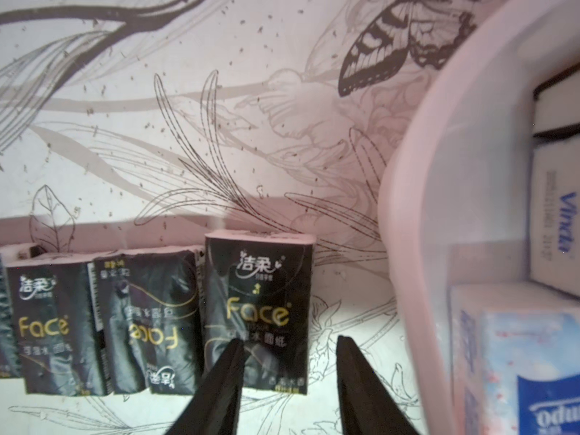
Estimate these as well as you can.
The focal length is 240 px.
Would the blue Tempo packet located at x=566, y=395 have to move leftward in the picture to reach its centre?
yes
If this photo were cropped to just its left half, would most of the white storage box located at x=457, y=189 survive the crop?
no
